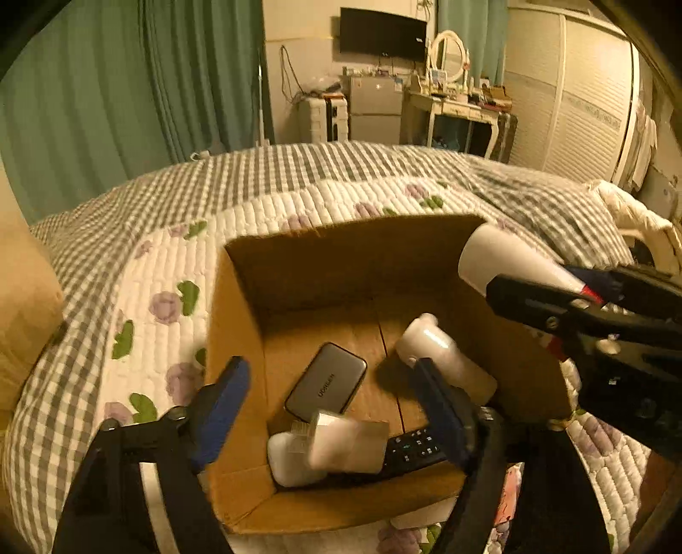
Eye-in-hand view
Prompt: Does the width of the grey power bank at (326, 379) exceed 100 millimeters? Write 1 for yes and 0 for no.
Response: 0

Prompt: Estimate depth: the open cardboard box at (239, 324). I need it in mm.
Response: 185 millimeters.

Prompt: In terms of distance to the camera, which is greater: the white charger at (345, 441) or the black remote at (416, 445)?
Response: The black remote.

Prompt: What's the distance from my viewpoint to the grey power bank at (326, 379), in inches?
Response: 7.6 inches.

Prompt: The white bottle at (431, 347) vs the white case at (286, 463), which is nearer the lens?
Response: The white case.

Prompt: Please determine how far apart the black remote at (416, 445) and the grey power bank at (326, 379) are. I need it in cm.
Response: 9.3 centimeters.

